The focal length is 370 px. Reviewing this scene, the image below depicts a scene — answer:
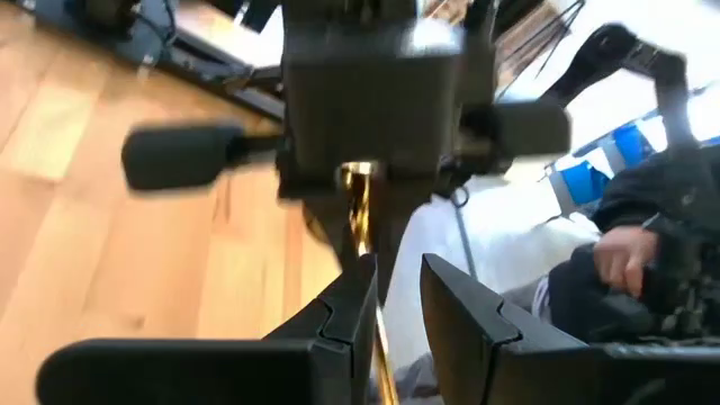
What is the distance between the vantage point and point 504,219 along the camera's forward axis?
2984 mm

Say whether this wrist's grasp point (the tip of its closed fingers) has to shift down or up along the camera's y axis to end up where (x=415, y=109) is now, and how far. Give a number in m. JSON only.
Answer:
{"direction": "up", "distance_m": 0.045}

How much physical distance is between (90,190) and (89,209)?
20 mm

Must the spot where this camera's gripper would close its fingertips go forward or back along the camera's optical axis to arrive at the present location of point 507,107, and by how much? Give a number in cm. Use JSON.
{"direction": "forward", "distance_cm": 4.3}

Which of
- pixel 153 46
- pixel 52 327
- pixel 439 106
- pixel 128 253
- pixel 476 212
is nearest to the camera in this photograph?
pixel 439 106

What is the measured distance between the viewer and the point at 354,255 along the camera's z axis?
176 millimetres

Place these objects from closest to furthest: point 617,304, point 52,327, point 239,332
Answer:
1. point 52,327
2. point 239,332
3. point 617,304

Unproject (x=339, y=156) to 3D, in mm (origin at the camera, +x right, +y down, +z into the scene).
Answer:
(-7, -14, 105)

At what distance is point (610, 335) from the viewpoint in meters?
0.668

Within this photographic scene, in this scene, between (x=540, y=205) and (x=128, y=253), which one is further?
(x=540, y=205)

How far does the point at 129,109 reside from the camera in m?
0.412

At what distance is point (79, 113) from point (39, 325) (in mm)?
215

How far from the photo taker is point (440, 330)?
8.4cm

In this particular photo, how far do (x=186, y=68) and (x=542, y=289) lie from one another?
2.747 feet

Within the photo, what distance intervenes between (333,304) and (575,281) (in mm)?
843

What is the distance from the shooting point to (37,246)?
0.993 ft

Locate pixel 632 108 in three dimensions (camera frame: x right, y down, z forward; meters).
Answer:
(2.313, -0.837, 3.091)

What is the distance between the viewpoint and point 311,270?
1.565 feet

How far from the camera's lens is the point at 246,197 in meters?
0.463

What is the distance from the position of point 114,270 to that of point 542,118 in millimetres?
366

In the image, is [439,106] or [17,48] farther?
[17,48]

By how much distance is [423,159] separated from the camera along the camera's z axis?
0.351 feet

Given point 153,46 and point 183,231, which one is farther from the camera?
point 153,46

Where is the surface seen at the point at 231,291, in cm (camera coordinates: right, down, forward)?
(-14.4, 9.3, 39.5)

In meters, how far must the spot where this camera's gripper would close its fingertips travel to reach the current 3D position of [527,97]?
0.102

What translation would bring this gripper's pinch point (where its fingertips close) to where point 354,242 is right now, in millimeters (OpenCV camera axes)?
(-14, -2, 65)

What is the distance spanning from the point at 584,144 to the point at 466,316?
3.938 metres
